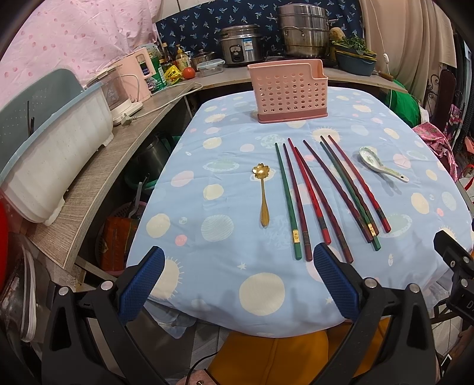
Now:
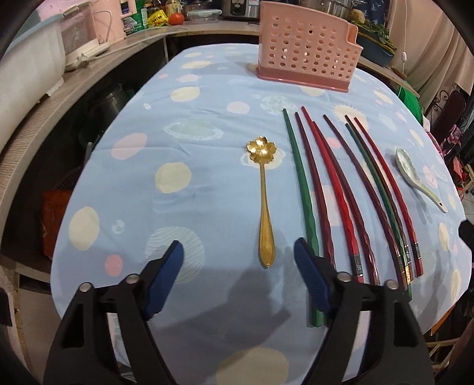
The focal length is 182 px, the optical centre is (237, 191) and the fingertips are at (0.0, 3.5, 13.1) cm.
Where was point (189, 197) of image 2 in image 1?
[223, 200]
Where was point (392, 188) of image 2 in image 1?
[355, 176]
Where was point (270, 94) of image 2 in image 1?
[267, 134]
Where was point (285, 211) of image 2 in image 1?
[275, 200]
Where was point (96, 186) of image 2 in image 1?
[164, 202]
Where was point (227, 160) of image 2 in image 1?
[242, 179]
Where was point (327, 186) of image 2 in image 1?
[302, 184]
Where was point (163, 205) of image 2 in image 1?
[209, 206]
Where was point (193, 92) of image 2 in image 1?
[217, 141]
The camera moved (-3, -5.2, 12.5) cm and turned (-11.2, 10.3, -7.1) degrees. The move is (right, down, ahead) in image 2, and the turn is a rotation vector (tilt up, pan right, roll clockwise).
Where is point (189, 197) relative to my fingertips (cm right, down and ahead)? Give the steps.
Match in image 1: (223, 200)
Lens distortion: small
Without the rotation = (223, 200) rotated by (11.2, -10.3, 7.1) degrees = (190, 160)
Disparity in y = 160 - 197 = -37 px
Pixels from centre = 160 - 191 = -31 px
Depth = (focal length * move down - pixels from centre * move ahead) / disparity = (182 * (-5.2) - (-31) * 12.5) / (-37) = (-946.4 - (-387.5)) / (-37) = -558.9 / (-37) = 15.1 cm
Right of the camera = (x - centre x) * depth / focal length = (189 - 237) * 15.1 / 182 = -4.0 cm
Down from the camera = (y - centre y) * depth / focal length = (197 - 191) * 15.1 / 182 = 0.5 cm
Offset = (right, down, depth) - fingertips = (-4.0, 0.5, 15.1) - (0.0, 3.5, 13.1) = (-4.0, -3.0, 2.0) cm
Between the fingers? no
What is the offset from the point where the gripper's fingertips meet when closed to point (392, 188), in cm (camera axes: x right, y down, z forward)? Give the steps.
Match in image 1: (355, 176)
Lens distortion: too large to triangulate
Depth by eye: about 16.2 cm
Right of the camera: about 18.8 cm
Down from the camera: about -0.5 cm
Offset = (right, down, depth) - fingertips = (18.8, -0.5, 16.2) - (0.0, 3.5, 13.1) = (18.8, -4.0, 3.1) cm
Between the fingers? no
